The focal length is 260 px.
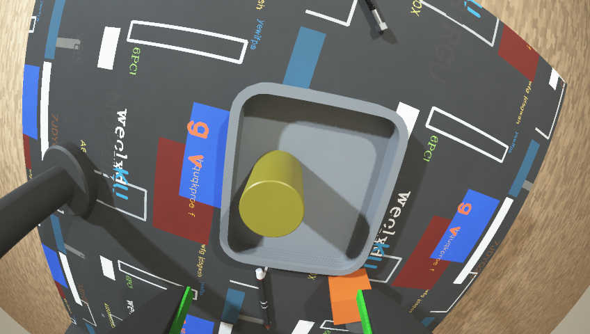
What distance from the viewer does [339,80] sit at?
20.5 cm

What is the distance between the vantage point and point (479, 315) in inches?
58.07

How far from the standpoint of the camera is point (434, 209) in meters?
0.247

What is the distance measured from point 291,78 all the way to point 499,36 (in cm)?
21.8

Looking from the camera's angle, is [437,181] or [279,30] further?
[437,181]

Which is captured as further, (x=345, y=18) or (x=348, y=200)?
(x=348, y=200)

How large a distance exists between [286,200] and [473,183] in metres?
0.212

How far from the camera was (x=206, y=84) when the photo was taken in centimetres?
20.5

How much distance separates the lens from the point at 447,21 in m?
0.182

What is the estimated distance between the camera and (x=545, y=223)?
1.186 m

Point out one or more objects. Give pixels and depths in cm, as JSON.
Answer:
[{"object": "bolt", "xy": [376, 17], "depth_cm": 17.9}, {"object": "cube", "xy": [346, 296], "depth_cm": 23.9}, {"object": "pencil", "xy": [263, 297], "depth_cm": 27.9}, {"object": "cylinder", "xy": [273, 195], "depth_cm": 16.3}, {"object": "tray", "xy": [332, 168], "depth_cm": 22.8}]

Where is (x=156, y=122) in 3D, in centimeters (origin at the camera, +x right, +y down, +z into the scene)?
(-12.8, -4.2, 21.6)

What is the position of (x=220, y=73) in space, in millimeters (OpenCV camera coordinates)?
(-62, -78, 202)

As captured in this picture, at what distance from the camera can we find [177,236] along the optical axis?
259 millimetres

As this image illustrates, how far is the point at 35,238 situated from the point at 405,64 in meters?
2.437

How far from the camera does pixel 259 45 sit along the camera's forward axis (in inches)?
7.67

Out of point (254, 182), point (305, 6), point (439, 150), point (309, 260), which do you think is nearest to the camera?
point (254, 182)

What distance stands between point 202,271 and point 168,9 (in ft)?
0.906
